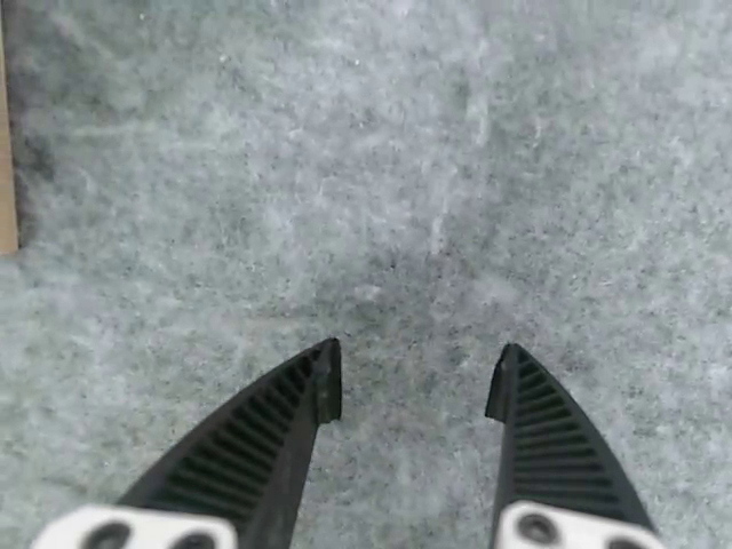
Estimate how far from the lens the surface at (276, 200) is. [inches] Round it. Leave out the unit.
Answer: 5
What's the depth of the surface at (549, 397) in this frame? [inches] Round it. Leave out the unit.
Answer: 4
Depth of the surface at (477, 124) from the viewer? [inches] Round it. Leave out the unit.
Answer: 6
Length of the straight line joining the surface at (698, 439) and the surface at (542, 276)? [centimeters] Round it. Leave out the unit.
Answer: 7
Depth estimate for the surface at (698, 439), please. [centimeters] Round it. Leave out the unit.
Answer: 16
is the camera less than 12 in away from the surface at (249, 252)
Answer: Yep
